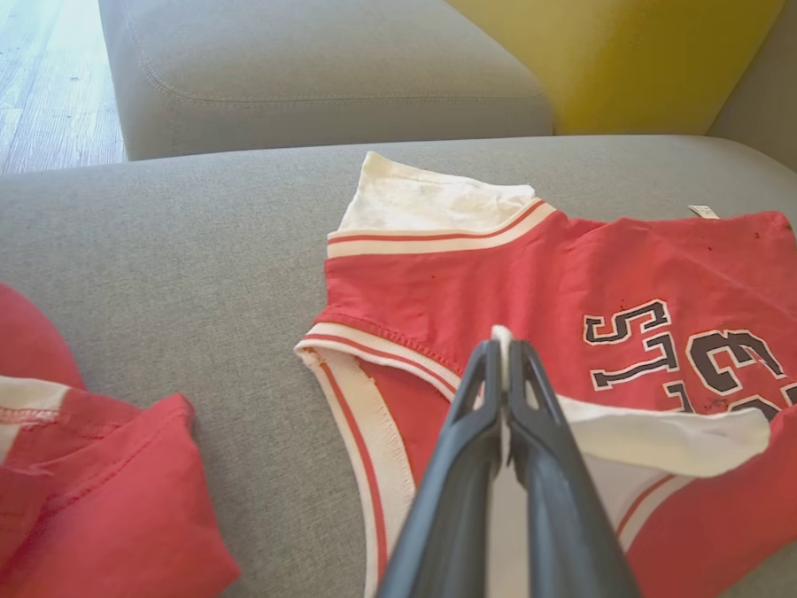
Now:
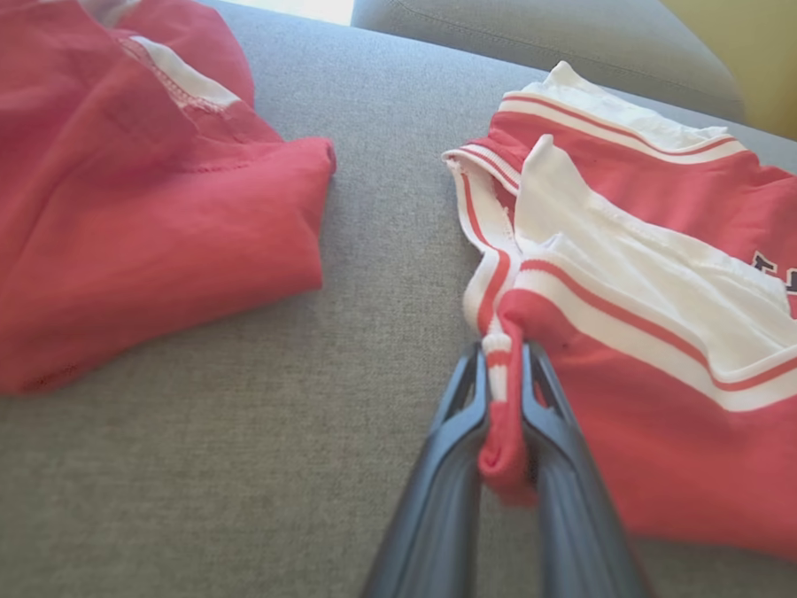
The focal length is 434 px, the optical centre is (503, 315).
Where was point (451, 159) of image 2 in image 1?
[305, 352]
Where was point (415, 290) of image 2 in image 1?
[319, 507]
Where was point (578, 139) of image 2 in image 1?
[412, 263]
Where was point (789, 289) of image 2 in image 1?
[617, 338]
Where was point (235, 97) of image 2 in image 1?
[62, 388]
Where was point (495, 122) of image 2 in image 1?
[329, 271]
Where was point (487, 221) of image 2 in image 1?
[359, 405]
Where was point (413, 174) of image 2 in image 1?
[271, 374]
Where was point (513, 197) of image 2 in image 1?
[375, 366]
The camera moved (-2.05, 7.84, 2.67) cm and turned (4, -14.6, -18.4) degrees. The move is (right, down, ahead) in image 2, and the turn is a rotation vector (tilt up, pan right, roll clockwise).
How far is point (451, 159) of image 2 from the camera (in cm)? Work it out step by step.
Match in image 1: (305, 352)
Lens distortion: small
With the camera's turn undone = (305, 352) rotated by (-4, 14.6, 18.4) degrees = (419, 335)
Shift in y = 335 - 159 = 176 px
Pixels from centre = 335 - 315 = 20 px
Depth = (focal length * move down - pixels from centre * move ahead) / shift = (434 * 7.84 - 20 * 2.67) / 176 = (3402.56 - 53.4) / 176 = 3349.16 / 176 = 19.0 cm
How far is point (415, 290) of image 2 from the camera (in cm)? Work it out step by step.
Match in image 1: (319, 507)
Lens distortion: small
With the camera's turn undone = (319, 507) rotated by (-4, 14.6, 18.4) degrees = (383, 478)
Shift in y = 478 - 290 = 188 px
Pixels from centre = 478 - 315 = 163 px
Depth = (focal length * move down - pixels from centre * move ahead) / shift = (434 * 7.84 - 163 * 2.67) / 188 = (3402.56 - 435.21) / 188 = 2967.35 / 188 = 15.8 cm
